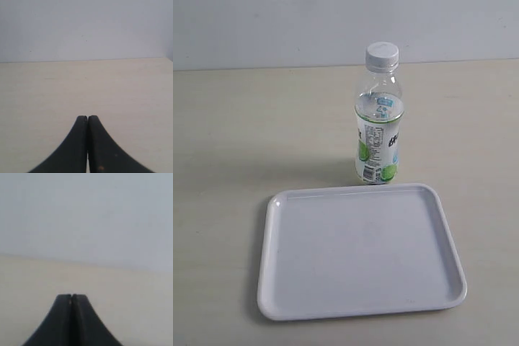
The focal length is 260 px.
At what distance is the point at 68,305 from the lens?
10.3cm

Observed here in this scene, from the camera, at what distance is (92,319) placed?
93mm

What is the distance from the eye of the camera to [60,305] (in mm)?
103

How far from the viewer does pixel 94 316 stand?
0.317 ft
